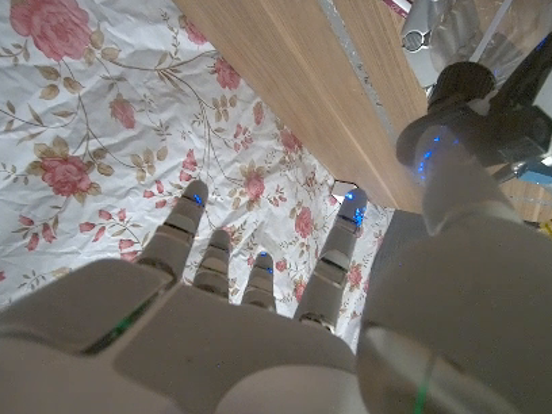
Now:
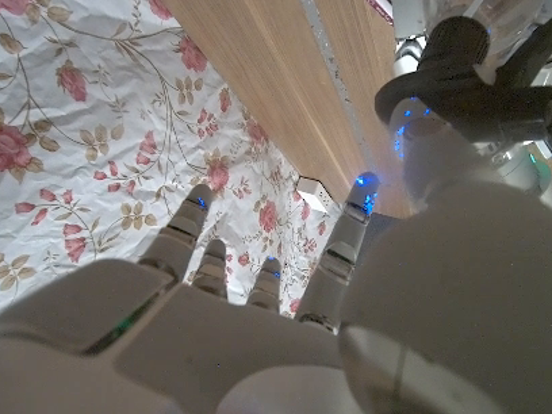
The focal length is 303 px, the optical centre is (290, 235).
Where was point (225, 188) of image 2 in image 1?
[261, 198]
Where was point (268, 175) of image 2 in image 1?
[303, 181]
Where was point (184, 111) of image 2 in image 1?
[221, 128]
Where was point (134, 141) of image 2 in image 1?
[177, 160]
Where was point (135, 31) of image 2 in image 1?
[175, 59]
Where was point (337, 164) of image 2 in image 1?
[372, 166]
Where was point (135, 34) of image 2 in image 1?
[175, 62]
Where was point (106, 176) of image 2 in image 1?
[153, 194]
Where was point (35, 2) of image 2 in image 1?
[91, 46]
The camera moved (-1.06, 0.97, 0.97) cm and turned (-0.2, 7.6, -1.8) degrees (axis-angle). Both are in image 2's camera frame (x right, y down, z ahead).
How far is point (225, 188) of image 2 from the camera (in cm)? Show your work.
Match in image 1: (261, 198)
Lens distortion: small
Corrected for the turn = (261, 198) rotated by (0.2, -7.6, 1.8) degrees = (221, 195)
Parallax in y = 195 - 188 = 7 px, too small to triangulate
Depth ≈ 64.3 cm
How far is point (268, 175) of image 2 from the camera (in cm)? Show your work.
Match in image 1: (303, 181)
Lens distortion: small
Corrected for the turn = (303, 181) rotated by (0.2, -7.6, 1.8) degrees = (264, 180)
Parallax in y = 180 - 175 = 5 px, too small to triangulate
Depth ≈ 75.0 cm
